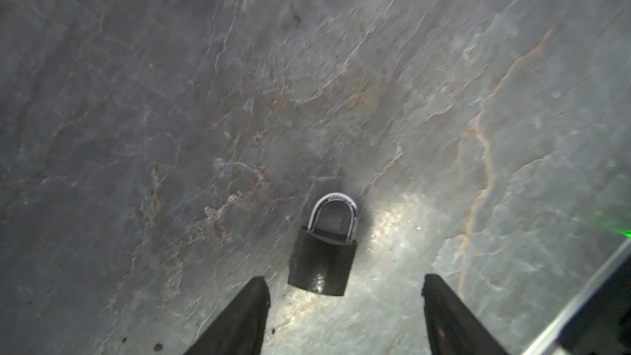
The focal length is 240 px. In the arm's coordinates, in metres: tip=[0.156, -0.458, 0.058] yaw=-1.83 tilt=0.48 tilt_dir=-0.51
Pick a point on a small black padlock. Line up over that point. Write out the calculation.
Small black padlock: at (323, 262)
Going straight down, the gripper lands at: (332, 260)
Error right in the image: about -0.004 m
Error up in the image: about -0.001 m
Image right, in the arm's axes = (cos(yaw), sin(yaw)) = (cos(-1.83), sin(-1.83)) = (-0.256, -0.967)
Image up, in the arm's axes = (-sin(yaw), cos(yaw)) = (0.967, -0.256)
Move = error right * image right + error up * image up = -0.004 * (-0.256, -0.967) + (-0.001) * (0.967, -0.256) = (0.000, 0.004) m
New position = tip + move = (0.156, -0.458) + (0.000, 0.004) = (0.156, -0.454) m
Length of the move = sqrt(0.000^2 + 0.004^2) = 0.004 m
Already lined up (within 0.02 m)? 0.004 < 0.02, so yes
